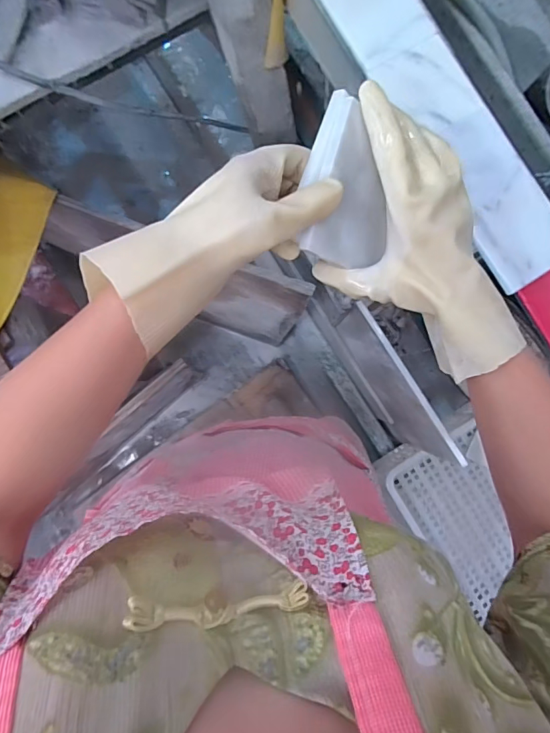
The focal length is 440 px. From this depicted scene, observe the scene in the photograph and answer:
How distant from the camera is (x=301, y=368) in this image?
1.235 metres

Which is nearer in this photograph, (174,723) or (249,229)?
(174,723)

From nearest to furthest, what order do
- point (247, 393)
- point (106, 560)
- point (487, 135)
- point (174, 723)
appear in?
point (174, 723) < point (106, 560) < point (487, 135) < point (247, 393)

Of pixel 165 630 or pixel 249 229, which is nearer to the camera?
pixel 165 630

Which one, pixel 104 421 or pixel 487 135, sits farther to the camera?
pixel 487 135

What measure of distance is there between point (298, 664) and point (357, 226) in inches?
10.42

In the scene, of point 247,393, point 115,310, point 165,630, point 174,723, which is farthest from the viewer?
point 247,393

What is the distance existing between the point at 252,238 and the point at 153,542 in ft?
0.584

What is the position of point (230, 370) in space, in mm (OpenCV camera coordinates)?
(-124, 12, 1228)

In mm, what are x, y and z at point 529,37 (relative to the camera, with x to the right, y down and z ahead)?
(802, -1037, 1382)

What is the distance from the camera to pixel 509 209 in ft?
1.642

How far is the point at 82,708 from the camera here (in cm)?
14.8

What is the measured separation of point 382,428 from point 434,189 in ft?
2.723

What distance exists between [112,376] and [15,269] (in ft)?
1.190

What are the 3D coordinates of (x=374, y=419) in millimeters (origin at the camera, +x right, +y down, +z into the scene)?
(241, 129, 1065)

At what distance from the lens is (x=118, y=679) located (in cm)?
15.8

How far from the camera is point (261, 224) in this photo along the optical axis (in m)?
0.266

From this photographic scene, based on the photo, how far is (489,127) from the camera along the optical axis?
500mm

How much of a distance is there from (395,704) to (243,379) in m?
1.077

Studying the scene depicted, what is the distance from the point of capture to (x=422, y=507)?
1.023 meters

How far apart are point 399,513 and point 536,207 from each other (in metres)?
0.632

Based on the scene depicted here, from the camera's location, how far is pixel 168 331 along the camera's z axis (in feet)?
0.934

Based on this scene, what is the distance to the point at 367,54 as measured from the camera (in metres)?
0.505
